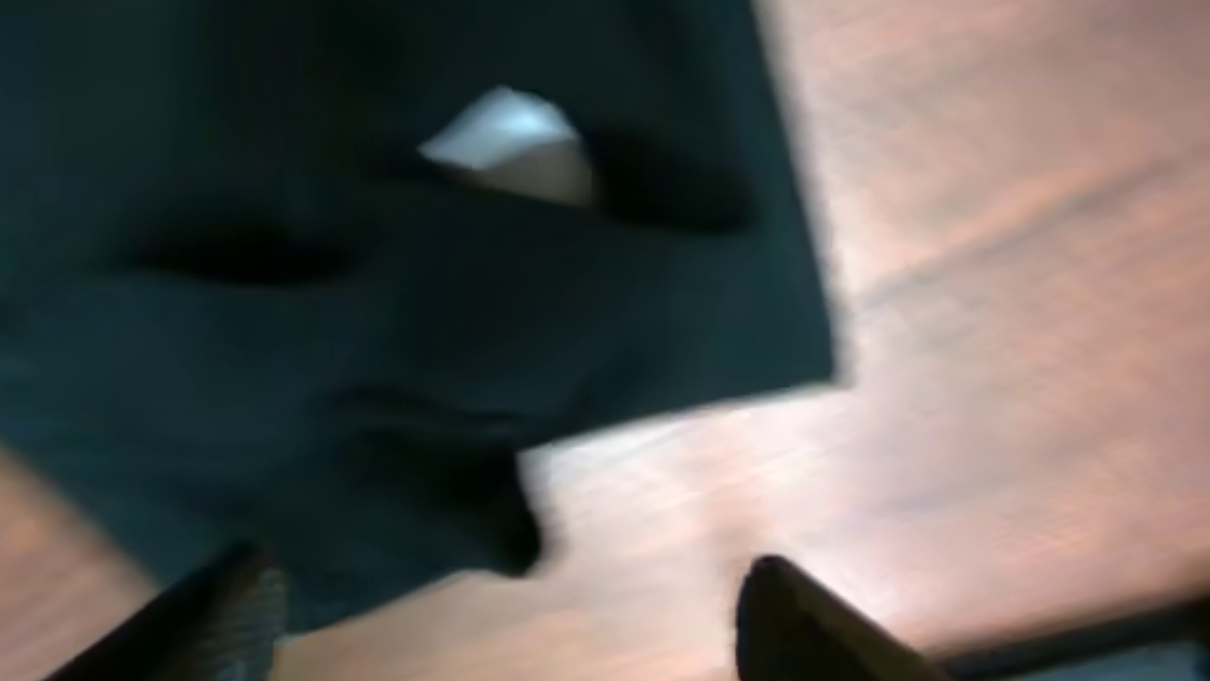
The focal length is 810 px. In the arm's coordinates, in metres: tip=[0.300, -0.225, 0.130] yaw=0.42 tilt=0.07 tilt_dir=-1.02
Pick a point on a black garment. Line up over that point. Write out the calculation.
Black garment: at (100, 63)
Spot straight below the gripper: (510, 175)
Offset right in the picture ≈ -0.099 m
Offset up in the picture ≈ 0.029 m
Picture right, in the arm's axes = (cos(yaw), sin(yaw)) = (cos(0.42), sin(0.42)) = (0.913, 0.408)
Picture up, in the arm's axes = (-sin(yaw), cos(yaw)) = (-0.408, 0.913)
Move = offset right × picture right + offset up × picture up = -0.099 × (0.913, 0.408) + 0.029 × (-0.408, 0.913) = (-0.102, -0.014) m
New position = tip + move = (0.300, -0.225) + (-0.102, -0.014) = (0.198, -0.239) m
Distance to move = √((-0.102)² + (-0.014)²) = 0.103 m
Lined up before the move (within 0.02 m)? 0.103 ≥ 0.02, so no
